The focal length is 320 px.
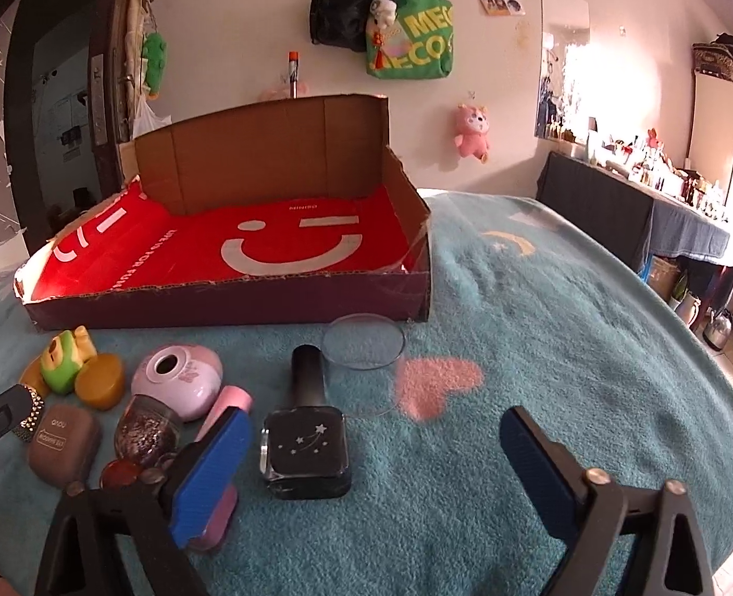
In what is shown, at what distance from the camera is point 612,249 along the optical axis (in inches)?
34.13

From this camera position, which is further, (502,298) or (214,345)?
(502,298)

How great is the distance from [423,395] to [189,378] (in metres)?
0.114

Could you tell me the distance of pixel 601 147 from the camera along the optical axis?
1.071 m

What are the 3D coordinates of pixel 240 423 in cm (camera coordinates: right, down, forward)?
(-4.5, 4.3, 10.0)

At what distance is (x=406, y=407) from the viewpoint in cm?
14.4

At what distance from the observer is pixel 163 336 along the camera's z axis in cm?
18.6

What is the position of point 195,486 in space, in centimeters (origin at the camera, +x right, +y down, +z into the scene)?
(-4.7, 4.9, 6.5)

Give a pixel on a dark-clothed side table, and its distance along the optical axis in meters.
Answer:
(634, 219), 0.751 meters

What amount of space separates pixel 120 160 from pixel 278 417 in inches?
16.59

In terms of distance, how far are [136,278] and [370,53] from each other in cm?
108.1

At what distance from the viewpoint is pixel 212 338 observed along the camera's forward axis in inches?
7.28

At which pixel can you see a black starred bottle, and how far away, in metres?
(307, 440), 0.109 metres

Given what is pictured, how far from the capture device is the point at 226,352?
175mm

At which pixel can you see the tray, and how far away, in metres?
(227, 302), 0.175 metres

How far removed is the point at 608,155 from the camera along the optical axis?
105.9cm

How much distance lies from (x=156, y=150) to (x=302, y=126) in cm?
21.1

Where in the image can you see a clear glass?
(364, 357)

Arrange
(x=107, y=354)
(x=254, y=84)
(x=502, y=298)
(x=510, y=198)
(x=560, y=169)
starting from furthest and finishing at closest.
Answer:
(x=560, y=169) > (x=254, y=84) > (x=510, y=198) > (x=502, y=298) > (x=107, y=354)

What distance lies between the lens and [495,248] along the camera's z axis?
0.965ft

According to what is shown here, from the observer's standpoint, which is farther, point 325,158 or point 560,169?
point 560,169
